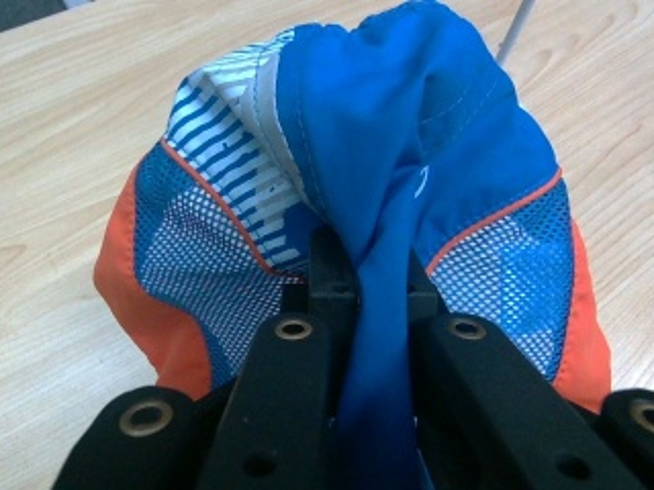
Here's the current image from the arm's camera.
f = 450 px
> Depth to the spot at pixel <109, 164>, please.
293 millimetres.
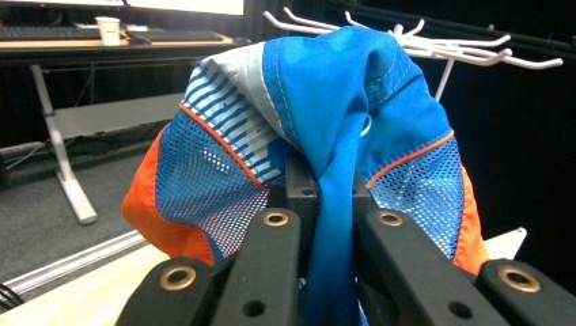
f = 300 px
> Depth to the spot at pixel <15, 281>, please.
1057 millimetres.
